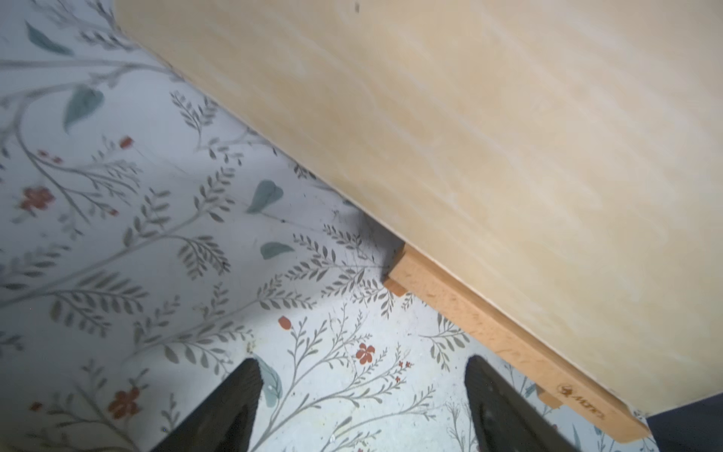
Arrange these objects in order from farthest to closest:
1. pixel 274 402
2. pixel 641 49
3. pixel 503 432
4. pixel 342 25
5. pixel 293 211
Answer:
1. pixel 293 211
2. pixel 274 402
3. pixel 342 25
4. pixel 641 49
5. pixel 503 432

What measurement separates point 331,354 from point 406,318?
69mm

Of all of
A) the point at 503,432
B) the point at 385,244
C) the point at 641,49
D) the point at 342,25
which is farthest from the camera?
the point at 385,244

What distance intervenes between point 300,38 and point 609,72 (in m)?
0.14

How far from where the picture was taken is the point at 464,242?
15.3 centimetres

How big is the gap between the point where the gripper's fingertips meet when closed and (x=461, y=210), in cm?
9.7

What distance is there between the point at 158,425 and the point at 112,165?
0.14 meters

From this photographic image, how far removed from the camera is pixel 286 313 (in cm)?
17.4

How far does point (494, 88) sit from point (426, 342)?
0.592 feet

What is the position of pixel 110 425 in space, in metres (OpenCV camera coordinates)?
(-0.124, 0.093, 0.125)

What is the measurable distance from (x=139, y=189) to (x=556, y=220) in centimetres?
24.3

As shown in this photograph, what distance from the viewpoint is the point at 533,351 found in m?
0.16

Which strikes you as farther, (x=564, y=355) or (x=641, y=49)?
(x=564, y=355)

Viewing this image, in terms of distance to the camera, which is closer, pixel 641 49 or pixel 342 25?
pixel 641 49

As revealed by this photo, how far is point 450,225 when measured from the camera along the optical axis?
0.15 metres

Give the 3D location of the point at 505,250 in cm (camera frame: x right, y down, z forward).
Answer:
(8.4, 1.4, 14.8)

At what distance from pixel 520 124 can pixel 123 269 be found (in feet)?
0.73

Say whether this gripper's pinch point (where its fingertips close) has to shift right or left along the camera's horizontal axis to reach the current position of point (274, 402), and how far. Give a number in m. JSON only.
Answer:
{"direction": "left", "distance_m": 0.053}

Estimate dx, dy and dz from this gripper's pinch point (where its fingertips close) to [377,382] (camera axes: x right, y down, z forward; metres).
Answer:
(0.012, 0.058, 0.092)

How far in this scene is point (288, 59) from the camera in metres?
0.14

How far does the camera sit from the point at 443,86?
4.93 inches

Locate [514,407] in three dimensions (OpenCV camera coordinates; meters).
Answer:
(0.042, 0.046, 0.069)

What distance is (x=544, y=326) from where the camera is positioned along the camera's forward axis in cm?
15.9

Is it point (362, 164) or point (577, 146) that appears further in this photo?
point (362, 164)

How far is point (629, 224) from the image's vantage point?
0.12 metres

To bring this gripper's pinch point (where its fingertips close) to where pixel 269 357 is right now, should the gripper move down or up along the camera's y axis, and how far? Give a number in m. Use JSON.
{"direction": "down", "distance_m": 0.029}

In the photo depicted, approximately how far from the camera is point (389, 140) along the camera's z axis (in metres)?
0.14
